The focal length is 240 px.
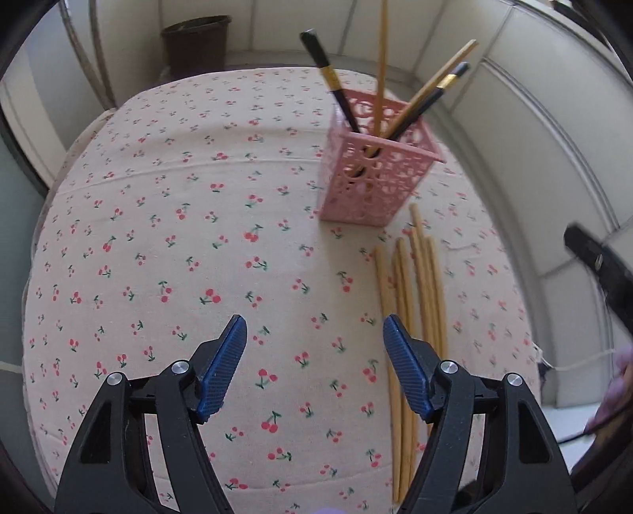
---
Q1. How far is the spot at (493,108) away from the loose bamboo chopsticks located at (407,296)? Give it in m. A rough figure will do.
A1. 0.85 m

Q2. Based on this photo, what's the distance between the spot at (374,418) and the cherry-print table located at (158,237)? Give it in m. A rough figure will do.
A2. 0.24 m

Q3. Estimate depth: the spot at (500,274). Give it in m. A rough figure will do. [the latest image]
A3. 0.24 m

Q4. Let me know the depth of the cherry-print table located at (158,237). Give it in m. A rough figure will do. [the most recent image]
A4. 0.19 m

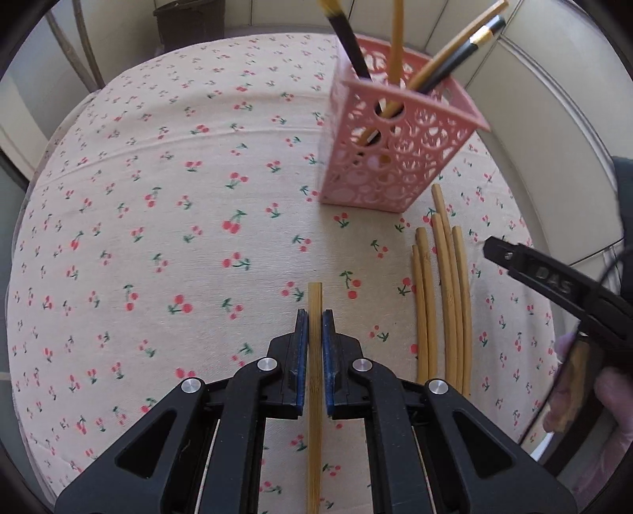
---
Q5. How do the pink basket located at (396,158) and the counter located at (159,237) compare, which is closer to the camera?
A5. the pink basket

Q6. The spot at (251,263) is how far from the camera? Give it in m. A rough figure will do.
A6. 0.15 m

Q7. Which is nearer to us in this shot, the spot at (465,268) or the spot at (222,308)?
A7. the spot at (222,308)

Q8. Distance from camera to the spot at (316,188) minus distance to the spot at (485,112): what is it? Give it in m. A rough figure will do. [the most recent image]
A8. -0.43 m

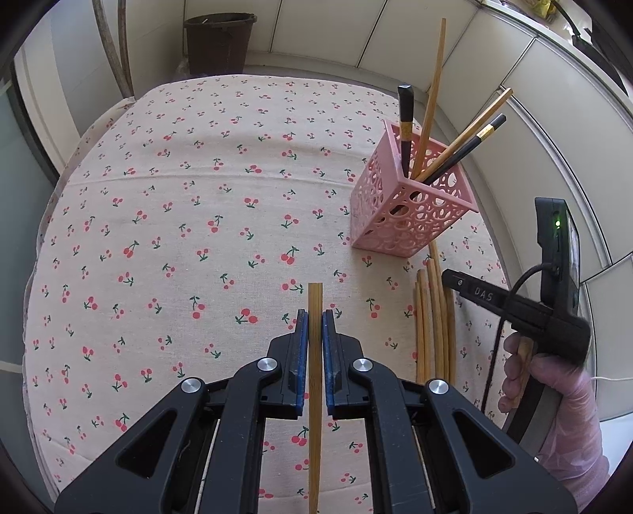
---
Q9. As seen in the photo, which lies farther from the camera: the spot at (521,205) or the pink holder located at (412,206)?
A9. the spot at (521,205)

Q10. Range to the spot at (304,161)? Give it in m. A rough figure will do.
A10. 0.27 m

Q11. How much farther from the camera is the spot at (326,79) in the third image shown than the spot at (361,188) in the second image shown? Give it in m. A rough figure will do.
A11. 0.75 m

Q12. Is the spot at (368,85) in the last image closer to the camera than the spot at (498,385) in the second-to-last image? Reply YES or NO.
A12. NO

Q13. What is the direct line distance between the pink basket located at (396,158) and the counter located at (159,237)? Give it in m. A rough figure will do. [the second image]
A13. 0.16 m

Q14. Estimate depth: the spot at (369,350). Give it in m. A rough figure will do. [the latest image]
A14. 0.20 m

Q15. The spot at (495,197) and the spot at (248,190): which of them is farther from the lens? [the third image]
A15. the spot at (495,197)

